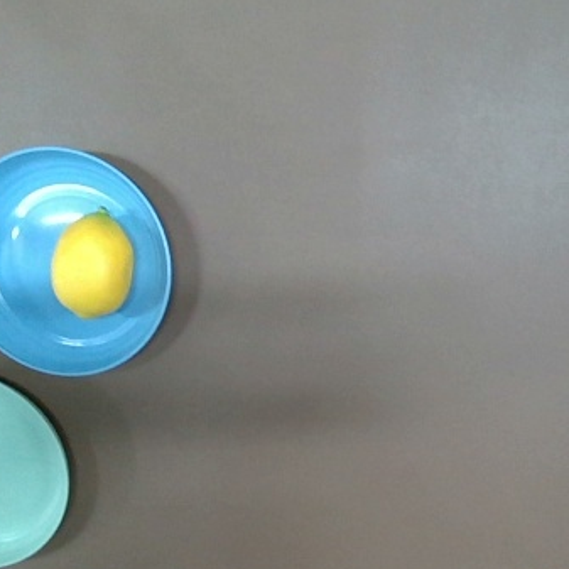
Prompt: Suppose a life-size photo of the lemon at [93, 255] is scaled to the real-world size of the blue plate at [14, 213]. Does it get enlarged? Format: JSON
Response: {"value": "yes"}

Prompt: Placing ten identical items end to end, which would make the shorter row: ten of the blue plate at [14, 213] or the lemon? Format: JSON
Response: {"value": "the lemon"}

